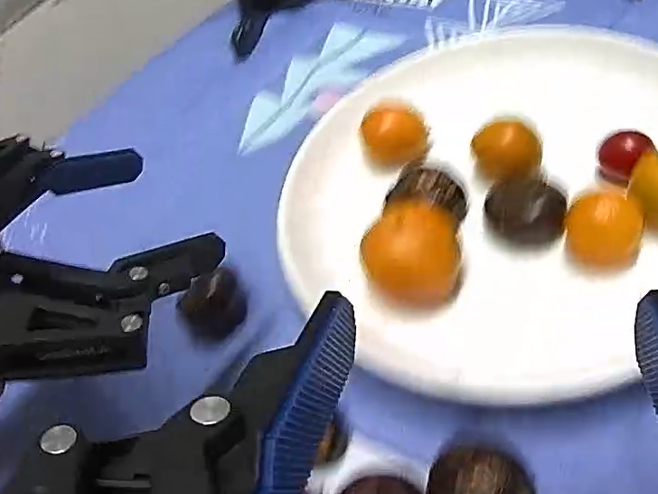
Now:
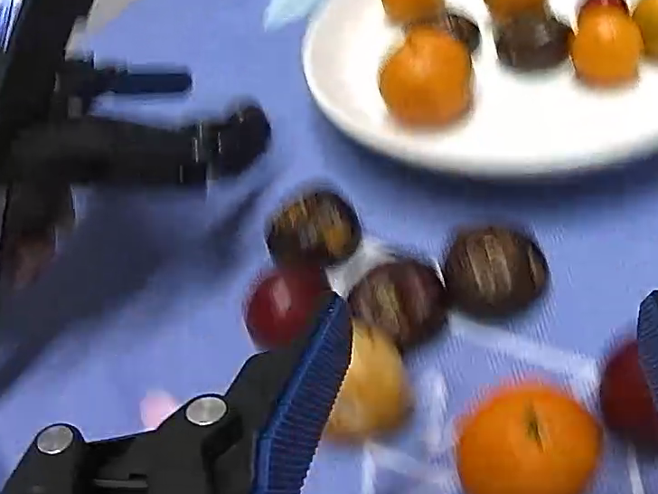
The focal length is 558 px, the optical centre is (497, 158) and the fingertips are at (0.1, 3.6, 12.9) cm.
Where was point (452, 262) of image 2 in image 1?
[439, 484]
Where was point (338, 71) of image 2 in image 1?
[315, 225]
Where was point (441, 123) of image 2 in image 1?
[427, 304]
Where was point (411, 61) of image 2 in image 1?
[392, 236]
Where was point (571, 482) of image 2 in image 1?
out of view
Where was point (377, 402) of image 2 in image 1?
out of view
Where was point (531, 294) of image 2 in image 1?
out of view
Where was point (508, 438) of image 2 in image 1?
out of view
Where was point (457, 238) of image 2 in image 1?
[445, 457]
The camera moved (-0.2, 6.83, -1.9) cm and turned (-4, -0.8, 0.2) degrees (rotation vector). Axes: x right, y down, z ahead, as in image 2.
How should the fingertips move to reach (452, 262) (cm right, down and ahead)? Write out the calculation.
Match in image 1: (439, 484)
Lens distortion: too large to triangulate
Depth ≈ 20.7 cm
Right of the camera = (x − centre x) × depth / focal length = (452 − 497) × 20.7 / 558 = -1.7 cm
Down from the camera = (y − centre y) × depth / focal length = (262 − 158) × 20.7 / 558 = 3.9 cm
Offset = (right, down, depth) − fingertips = (-1.7, 3.9, 20.7) − (0.1, 3.6, 12.9) = (-1.8, 0.3, 7.8) cm
Between the fingers? no
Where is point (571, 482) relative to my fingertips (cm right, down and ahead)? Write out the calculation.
Match in image 1: out of view, so can't triangulate
Depth ≈ 13.7 cm
Right of the camera ≈ 2.1 cm
Down from the camera ≈ 9.1 cm
Offset = (right, down, depth) − fingertips = (2.1, 9.1, 13.7) − (0.1, 3.6, 12.9) = (2.0, 5.5, 0.8) cm
Between the fingers? no
